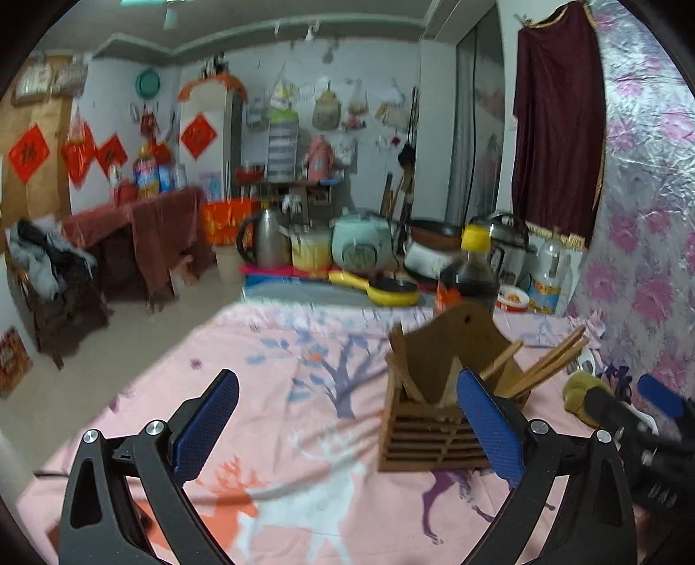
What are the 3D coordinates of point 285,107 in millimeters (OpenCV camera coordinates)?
(-577, -1695, 1926)

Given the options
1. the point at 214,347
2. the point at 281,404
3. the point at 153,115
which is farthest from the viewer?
the point at 153,115

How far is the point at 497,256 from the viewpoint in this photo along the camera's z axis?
81.7 centimetres

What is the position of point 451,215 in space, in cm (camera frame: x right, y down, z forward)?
(88.3, -69.2, 212.8)

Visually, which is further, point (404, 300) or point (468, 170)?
point (468, 170)

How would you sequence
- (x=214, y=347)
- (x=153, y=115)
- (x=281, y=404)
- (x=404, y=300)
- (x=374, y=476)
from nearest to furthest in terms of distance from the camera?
(x=374, y=476), (x=281, y=404), (x=214, y=347), (x=404, y=300), (x=153, y=115)

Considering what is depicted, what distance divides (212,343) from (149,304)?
1431 millimetres

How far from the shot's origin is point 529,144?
2.525 ft

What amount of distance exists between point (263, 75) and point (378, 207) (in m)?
1.77

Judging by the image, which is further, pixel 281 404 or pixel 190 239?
pixel 190 239

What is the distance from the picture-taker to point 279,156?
185.3cm

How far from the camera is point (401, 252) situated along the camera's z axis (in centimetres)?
95.7

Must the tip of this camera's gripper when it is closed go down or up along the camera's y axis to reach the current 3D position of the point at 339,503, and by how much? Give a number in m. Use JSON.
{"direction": "down", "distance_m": 0.184}

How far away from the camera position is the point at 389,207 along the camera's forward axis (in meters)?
2.29

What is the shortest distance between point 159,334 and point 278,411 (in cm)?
139.0

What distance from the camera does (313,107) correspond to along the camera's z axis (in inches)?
76.42

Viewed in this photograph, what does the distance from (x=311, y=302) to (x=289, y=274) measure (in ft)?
0.87

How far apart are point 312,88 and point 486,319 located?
252.0cm

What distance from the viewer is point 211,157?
6.158 feet

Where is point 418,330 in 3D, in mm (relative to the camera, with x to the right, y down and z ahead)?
(71, 36, 266)

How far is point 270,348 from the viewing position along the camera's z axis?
495 millimetres

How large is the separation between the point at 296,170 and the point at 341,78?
3.244 ft

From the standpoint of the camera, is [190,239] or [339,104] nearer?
[190,239]

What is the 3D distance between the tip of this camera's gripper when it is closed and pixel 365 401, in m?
0.27

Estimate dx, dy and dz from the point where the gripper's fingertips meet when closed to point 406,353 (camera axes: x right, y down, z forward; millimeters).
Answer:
(61, 26, 142)

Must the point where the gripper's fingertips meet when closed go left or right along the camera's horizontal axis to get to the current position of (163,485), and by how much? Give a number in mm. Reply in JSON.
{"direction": "left", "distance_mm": 46}

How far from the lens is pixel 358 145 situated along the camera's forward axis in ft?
6.88
